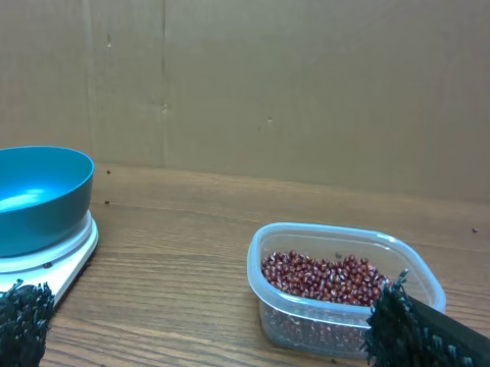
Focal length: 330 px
The remaining forward travel before the fingers are even with the blue bowl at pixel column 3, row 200 is 29 cm.
To line up with the blue bowl, the gripper must shift left.
